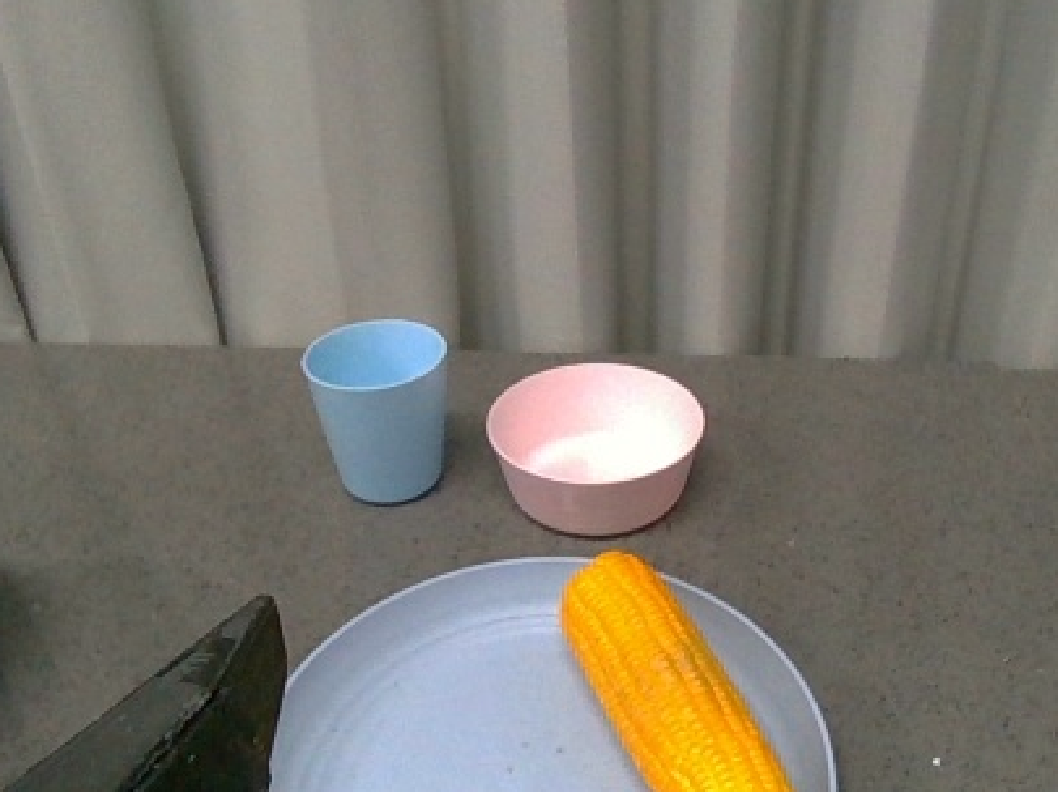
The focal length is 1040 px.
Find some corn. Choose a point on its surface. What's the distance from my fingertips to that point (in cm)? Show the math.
Where the fingertips would meet: pixel (686, 623), depth ≈ 10.0 cm
Corn: pixel (675, 709), depth ≈ 39.1 cm
Forward = object depth - fingertip depth = 39.1 - 10.0 = 29.1 cm
Right of the fingertips ≈ 1.8 cm
Down from the fingertips ≈ 9.8 cm
Distance = √(forward² + right² + down²) = √(29.1² + 1.8² + 9.8²) = 30.8 cm
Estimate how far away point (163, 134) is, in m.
0.68
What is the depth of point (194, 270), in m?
0.73
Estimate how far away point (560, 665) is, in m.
0.47
